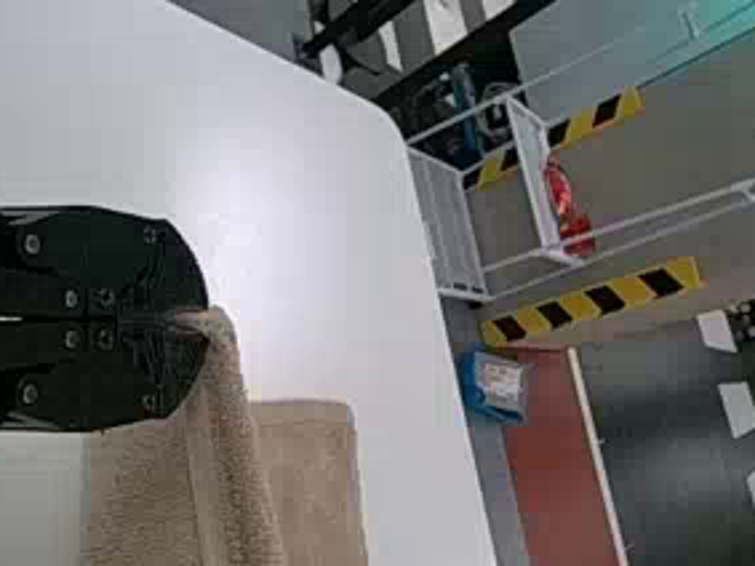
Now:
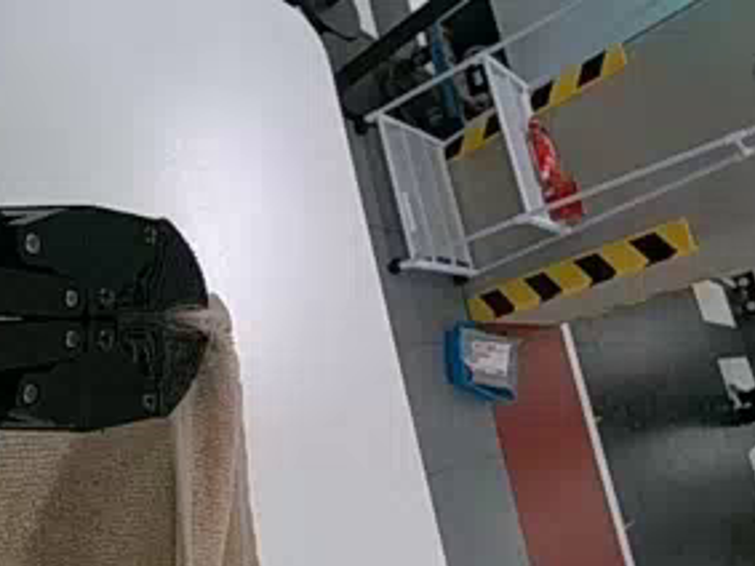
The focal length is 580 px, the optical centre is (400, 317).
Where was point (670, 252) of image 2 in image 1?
[677, 287]
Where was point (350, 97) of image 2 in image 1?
hidden
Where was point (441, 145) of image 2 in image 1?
[460, 175]
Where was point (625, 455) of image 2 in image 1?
[626, 476]
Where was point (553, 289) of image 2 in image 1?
[564, 318]
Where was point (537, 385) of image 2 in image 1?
[544, 407]
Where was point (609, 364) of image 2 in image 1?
[613, 387]
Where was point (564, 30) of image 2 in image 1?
[581, 73]
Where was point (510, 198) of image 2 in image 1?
[527, 232]
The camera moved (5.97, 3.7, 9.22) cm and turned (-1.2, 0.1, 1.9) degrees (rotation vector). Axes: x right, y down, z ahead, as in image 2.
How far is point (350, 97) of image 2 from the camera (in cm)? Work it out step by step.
Same point in image 1: hidden, so can't triangulate
Depth ≈ 199.0 cm
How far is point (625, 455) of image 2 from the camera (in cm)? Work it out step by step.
Same point in image 1: (626, 476)
Lens distortion: small
Corrected for the turn = (626, 476) rotated by (1.2, -0.1, -1.9) degrees = (629, 455)
Parallax in x = 629 - 625 = 4 px, too small to triangulate
Depth ≈ 306.1 cm
